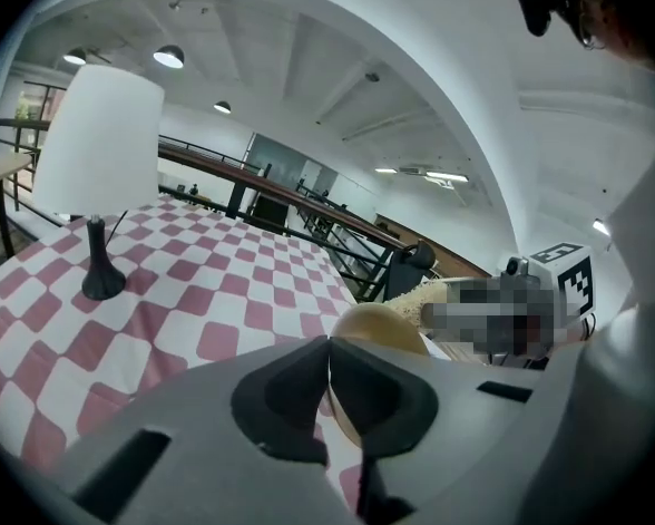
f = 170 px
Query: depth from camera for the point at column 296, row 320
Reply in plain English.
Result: The camera is separated from the point at column 296, row 320 by 0.415 metres.
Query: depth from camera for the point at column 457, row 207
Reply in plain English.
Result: The camera is separated from the point at column 457, row 207 by 4.274 metres.
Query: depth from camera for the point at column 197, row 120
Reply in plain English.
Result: The camera is separated from the point at column 197, row 120 by 3.871 metres.
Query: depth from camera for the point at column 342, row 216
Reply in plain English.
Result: The camera is separated from the point at column 342, row 216 by 1.052 metres.
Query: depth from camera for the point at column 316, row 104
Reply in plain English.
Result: The camera is separated from the point at column 316, row 104 by 3.970 metres.
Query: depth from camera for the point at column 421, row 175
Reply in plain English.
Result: The camera is separated from the point at column 421, row 175 by 3.984 metres.
